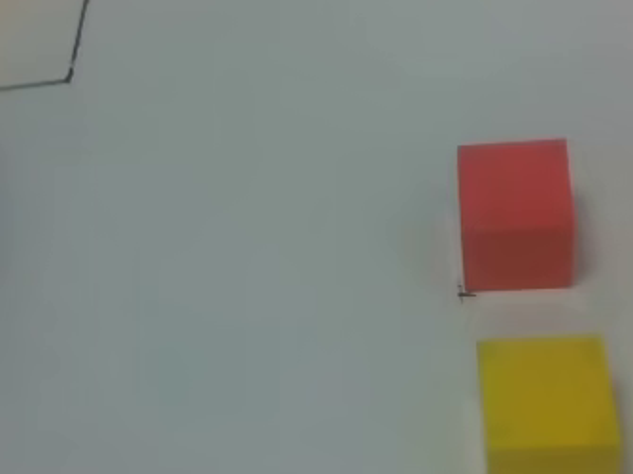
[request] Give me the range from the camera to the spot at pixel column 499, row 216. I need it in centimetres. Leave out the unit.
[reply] 41
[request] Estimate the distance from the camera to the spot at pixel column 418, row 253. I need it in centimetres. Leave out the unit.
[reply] 45
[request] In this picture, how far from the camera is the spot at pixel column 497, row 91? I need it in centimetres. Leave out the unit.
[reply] 51
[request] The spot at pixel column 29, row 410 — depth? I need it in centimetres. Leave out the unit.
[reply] 43
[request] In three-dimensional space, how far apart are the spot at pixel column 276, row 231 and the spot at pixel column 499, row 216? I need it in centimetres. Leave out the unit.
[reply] 10
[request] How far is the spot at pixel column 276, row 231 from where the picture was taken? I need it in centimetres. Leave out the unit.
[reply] 47
